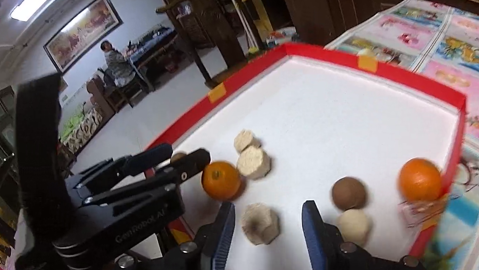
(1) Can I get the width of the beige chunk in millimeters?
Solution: 26mm.
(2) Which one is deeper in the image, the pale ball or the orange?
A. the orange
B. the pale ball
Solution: A
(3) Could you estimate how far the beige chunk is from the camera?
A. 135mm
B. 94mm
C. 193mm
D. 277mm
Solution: A
